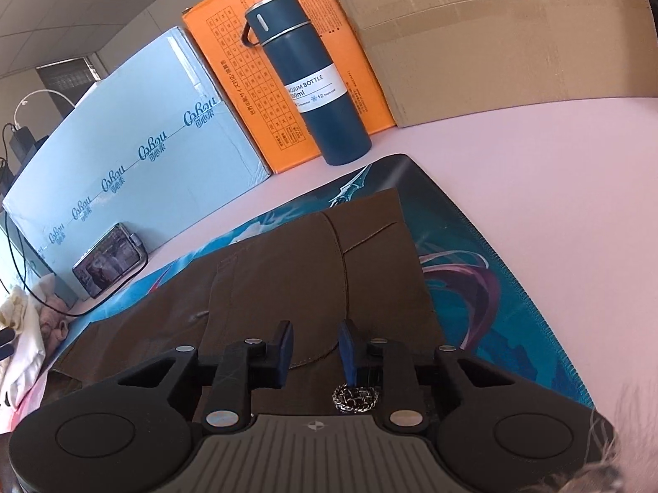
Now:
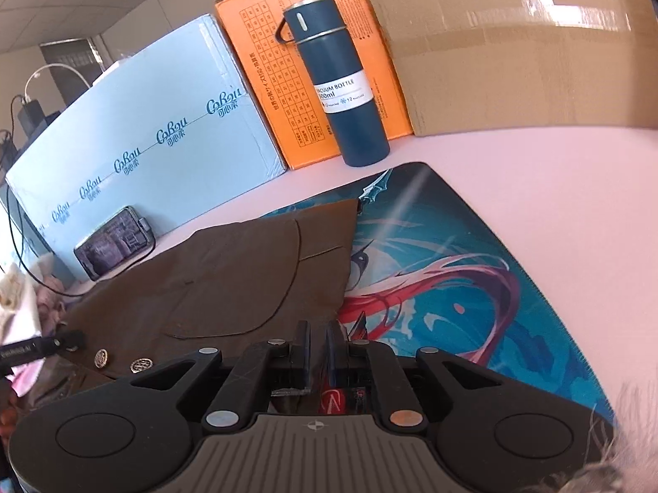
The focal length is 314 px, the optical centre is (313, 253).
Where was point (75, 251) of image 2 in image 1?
[74, 270]
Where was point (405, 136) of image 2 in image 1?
[387, 129]
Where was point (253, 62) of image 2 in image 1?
[225, 69]
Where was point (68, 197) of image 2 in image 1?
[61, 219]
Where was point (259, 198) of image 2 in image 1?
[243, 206]
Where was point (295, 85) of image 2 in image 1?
[269, 87]
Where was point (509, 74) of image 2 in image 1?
[489, 51]
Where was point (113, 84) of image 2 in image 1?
[92, 105]
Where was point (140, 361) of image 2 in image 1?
hidden
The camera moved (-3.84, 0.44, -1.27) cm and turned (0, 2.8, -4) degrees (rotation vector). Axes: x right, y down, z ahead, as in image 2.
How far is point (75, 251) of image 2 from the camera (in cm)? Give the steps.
Match in image 1: (74, 270)
Lens distortion: too large to triangulate
Depth ≈ 46.0 cm
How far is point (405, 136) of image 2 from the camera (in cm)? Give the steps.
Match in image 1: (387, 129)
Lens distortion: too large to triangulate
Depth ≈ 42.7 cm
